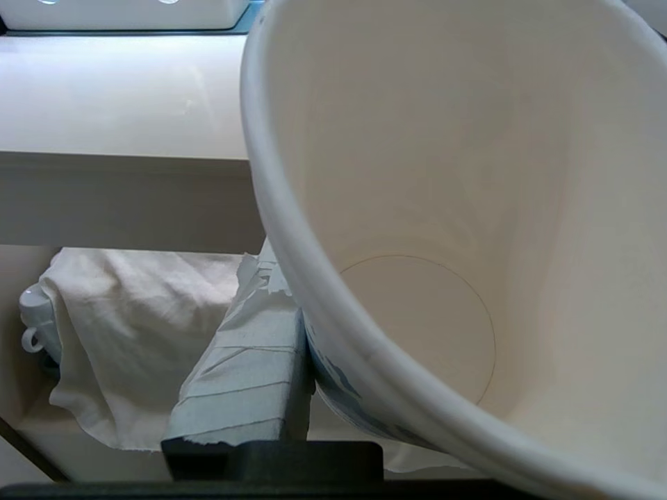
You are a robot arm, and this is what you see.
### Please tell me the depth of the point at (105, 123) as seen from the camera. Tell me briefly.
About 0.389 m from the camera.

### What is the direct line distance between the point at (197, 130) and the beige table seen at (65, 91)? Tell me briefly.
Approximately 0.169 m.

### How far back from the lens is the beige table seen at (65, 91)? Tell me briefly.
Close to 0.448 m.

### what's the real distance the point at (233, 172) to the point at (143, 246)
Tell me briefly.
~0.135 m

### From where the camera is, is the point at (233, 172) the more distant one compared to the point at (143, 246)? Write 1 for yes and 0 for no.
0

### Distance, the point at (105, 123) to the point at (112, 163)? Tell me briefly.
About 0.056 m.

